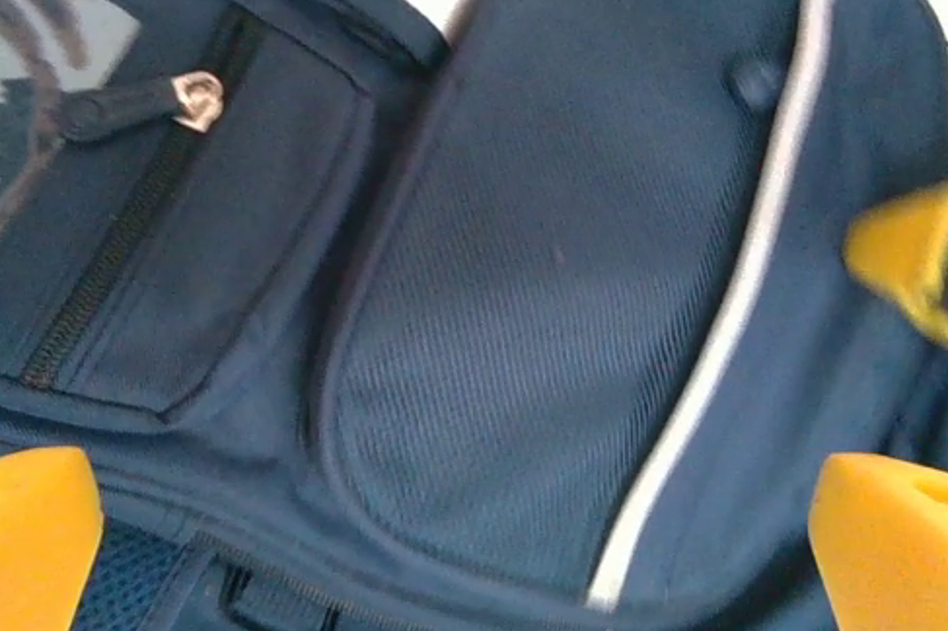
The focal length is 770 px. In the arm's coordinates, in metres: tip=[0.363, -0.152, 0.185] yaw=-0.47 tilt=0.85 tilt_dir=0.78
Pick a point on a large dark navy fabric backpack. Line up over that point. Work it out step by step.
Large dark navy fabric backpack: pixel (353, 139)
Going straight down, the gripper lands at: (303, 482)
Gap right in the image ≈ 0.009 m
Gap up in the image ≈ 0.095 m
Image right, in the arm's axes = (cos(yaw), sin(yaw)) = (cos(-0.47), sin(-0.47)) = (0.892, -0.453)
Image up, in the arm's axes = (-sin(yaw), cos(yaw)) = (0.453, 0.892)
Move = gap right × image right + gap up × image up = 0.009 × (0.892, -0.453) + 0.095 × (0.453, 0.892) = (0.051, 0.081) m
Goal = tip + move = (0.363, -0.152) + (0.051, 0.081) = (0.414, -0.071) m
Length of the move = √(0.051² + 0.081²) = 0.096 m
Already lined up (within 0.02 m)? 0.096 ≥ 0.02, so no
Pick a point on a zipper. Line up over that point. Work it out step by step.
Zipper: pixel (191, 100)
Going straight down, the gripper lands at: (303, 482)
Gap right in the image ≈ -0.038 m
Gap up in the image ≈ 0.101 m
Image right, in the arm's axes = (cos(yaw), sin(yaw)) = (cos(-0.47), sin(-0.47)) = (0.892, -0.453)
Image up, in the arm's axes = (-sin(yaw), cos(yaw)) = (0.453, 0.892)
Move = gap right × image right + gap up × image up = -0.038 × (0.892, -0.453) + 0.101 × (0.453, 0.892) = (0.012, 0.107) m
Goal = tip + move = (0.363, -0.152) + (0.012, 0.107) = (0.375, -0.045) m
Length of the move = √(0.012² + 0.107²) = 0.108 m
Already lined up (within 0.02 m)? 0.108 ≥ 0.02, so no
